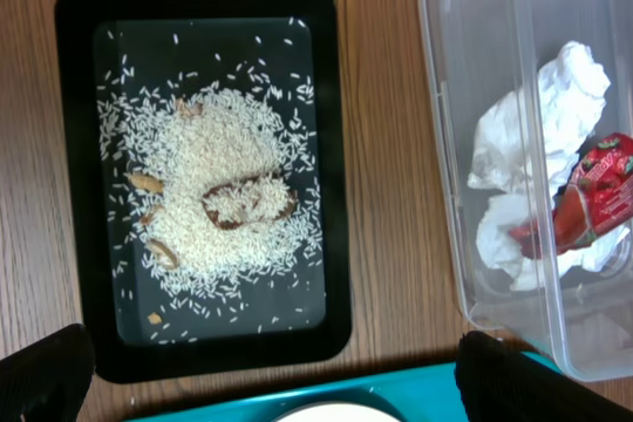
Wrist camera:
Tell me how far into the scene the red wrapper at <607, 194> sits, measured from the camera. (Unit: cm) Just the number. 30.4
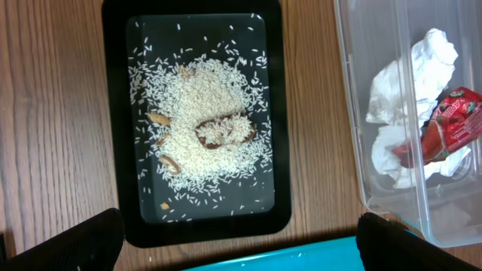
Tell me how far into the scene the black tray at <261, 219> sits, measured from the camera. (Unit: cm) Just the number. 31.3
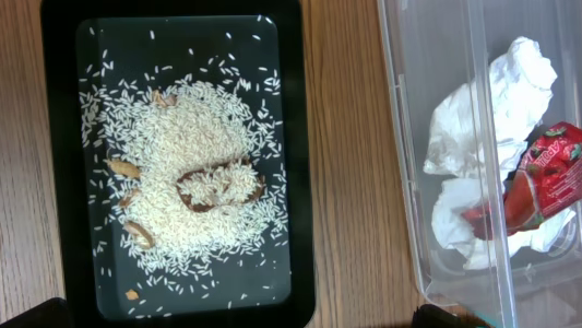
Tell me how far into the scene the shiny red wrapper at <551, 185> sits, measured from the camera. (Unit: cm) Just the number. 30.2
